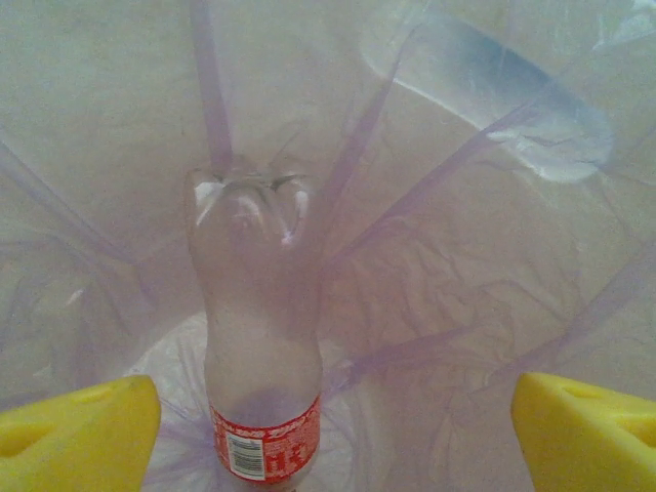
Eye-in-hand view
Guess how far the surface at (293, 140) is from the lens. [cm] ~15.8 cm.
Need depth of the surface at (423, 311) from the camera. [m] ~0.218 m.
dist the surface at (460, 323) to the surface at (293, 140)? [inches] ~4.8 in.
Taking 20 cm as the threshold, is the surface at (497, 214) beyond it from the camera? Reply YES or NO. NO.
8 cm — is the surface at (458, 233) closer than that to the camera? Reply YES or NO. NO.
